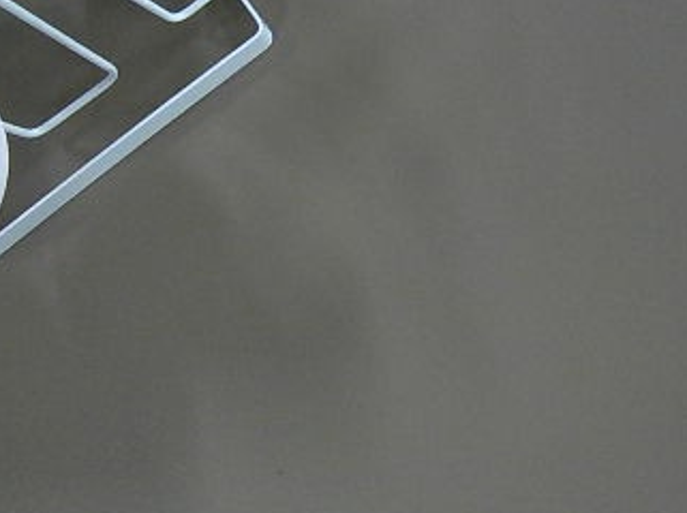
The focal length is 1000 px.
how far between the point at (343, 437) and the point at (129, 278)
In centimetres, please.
Roughly 10.6 centimeters in a straight line.
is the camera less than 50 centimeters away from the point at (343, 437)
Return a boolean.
True
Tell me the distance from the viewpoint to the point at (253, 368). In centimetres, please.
Estimated at 39.1 centimeters.
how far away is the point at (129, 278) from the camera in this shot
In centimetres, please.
Its depth is about 40.5 centimeters.
